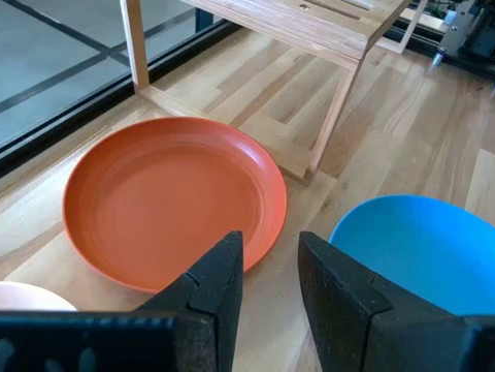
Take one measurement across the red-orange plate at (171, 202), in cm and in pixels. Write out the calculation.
Actual size ~ 19.5 cm
Edges: (65, 226), (281, 175)
Apparent size = sqrt((281 - 65)**2 + (226 - 175)**2) = 222 px
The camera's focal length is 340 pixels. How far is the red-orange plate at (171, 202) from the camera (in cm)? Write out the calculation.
Depth = focal length * actual size / apparent size = 340 * 19.5 / 222 = 29.9 cm
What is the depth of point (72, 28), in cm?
220.0
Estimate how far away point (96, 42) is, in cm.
210.7
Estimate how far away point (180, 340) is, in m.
0.036
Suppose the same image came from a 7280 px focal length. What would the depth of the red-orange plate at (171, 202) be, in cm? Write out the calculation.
Depth = focal length * actual size / apparent size = 7280 * 19.5 / 222 = 639.5 cm
